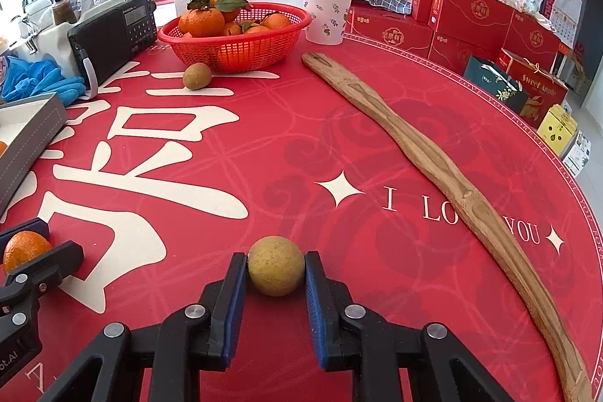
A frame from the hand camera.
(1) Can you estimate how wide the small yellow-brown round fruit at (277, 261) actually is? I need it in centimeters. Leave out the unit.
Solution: 2.4
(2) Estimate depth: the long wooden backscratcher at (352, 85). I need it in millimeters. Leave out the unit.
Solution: 229
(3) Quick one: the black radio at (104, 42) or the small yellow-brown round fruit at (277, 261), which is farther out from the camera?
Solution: black radio
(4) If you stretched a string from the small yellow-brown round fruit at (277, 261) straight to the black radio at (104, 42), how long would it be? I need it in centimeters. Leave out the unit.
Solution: 34.0
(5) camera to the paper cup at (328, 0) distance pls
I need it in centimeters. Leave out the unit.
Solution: 26.7
